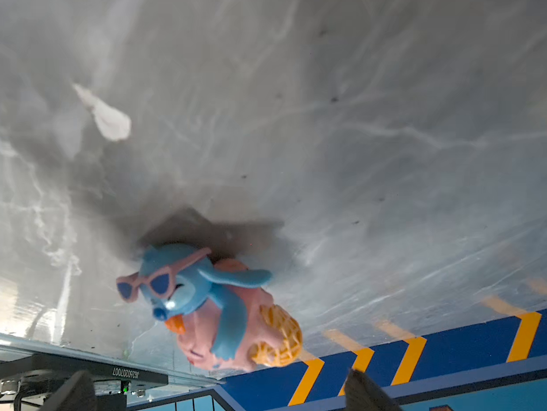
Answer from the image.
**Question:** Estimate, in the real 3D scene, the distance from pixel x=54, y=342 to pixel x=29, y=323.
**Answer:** My estimate is 39 millimeters.

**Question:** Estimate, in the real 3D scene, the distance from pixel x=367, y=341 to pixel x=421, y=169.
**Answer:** My estimate is 355 millimeters.

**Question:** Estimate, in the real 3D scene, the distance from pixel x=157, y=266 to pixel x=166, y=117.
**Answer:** My estimate is 45 millimeters.

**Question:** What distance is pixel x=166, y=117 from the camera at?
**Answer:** Depth: 60 millimeters.

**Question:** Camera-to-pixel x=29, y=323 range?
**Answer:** Somewhere near 125 millimeters.

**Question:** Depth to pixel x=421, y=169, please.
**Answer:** Its depth is about 101 millimeters.

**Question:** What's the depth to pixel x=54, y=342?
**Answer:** Maybe 155 millimeters.

